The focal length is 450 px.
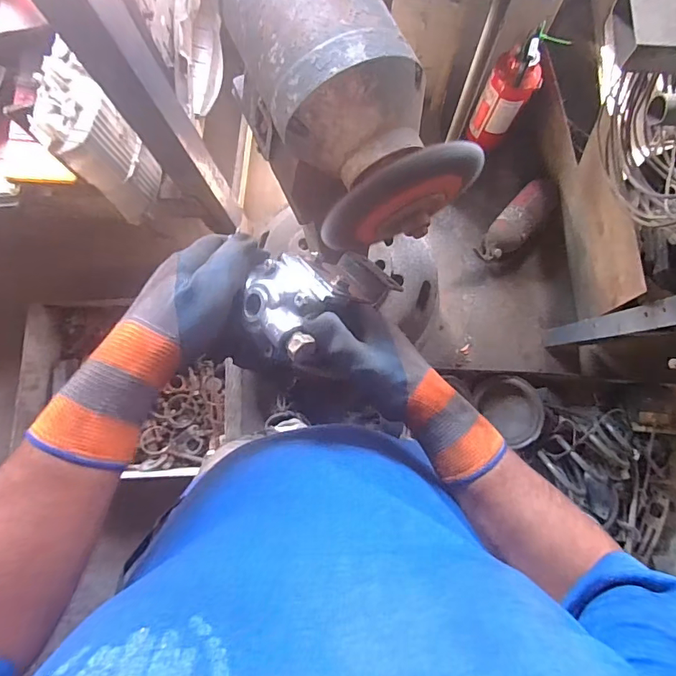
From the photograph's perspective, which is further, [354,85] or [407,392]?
[407,392]

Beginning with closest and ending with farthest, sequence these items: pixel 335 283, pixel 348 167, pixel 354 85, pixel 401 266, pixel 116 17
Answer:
pixel 354 85 < pixel 348 167 < pixel 335 283 < pixel 116 17 < pixel 401 266

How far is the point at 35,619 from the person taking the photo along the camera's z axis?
31.3 centimetres

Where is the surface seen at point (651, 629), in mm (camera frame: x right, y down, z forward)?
(183, 167, 266)

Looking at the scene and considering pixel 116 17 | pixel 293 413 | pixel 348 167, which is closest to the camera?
pixel 348 167

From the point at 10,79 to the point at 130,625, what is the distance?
134.3 centimetres

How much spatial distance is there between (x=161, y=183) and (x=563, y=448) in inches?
47.48

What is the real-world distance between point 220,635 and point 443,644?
0.10 meters

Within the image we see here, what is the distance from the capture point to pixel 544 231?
1391mm

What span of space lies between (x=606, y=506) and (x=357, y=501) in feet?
3.73

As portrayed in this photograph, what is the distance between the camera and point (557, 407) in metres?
1.22

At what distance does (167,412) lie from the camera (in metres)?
1.37

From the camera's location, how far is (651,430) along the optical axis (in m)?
1.17

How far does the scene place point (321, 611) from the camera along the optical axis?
0.23 meters

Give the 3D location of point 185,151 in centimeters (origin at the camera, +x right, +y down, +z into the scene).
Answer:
(-29.6, -37.1, 88.6)

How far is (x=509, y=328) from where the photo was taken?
1.37 metres

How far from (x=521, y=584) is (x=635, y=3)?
0.67m

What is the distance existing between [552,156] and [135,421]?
54.36 inches

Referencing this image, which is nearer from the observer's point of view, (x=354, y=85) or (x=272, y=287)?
(x=354, y=85)

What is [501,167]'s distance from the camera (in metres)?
1.35

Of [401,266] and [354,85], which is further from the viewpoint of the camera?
[401,266]

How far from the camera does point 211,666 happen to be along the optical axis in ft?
0.65

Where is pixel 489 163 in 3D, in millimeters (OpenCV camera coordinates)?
(495, -569, 1366)
